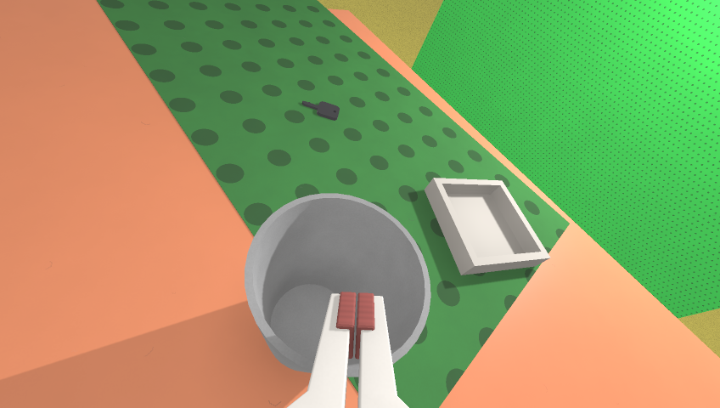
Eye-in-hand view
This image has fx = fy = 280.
<question>From the tips of the fingers, how far is it to the tray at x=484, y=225? Reply in plain English.</question>
<answer>The gap from the gripper tips to the tray is around 9.4in.</answer>
<question>to reach the key do the jaws go right?</question>
<answer>No.</answer>
<question>Ignoring left-right and up-down, how far ahead of the fingers along the gripper's axis is the cup? Reply in plain English.</question>
<answer>The along-axis distance from the fingertips to the cup works out to 2.9in.</answer>
<question>How far to go forward till I'm level with the key? Reply in plain English.</question>
<answer>For the fingertips to be even with the key, the arm must advance 10.6in.</answer>
<question>Looking at the image, does the cup sit to the right of the end effector?</question>
<answer>No.</answer>
<question>Are the gripper fingertips closer than 11in to the surface at x=244, y=206?</question>
<answer>Yes.</answer>
<question>From the camera, how far is the surface at x=79, y=240? Reply in plain English.</question>
<answer>From the viewpoint of this photo, the surface at x=79, y=240 is 7.2in away.</answer>
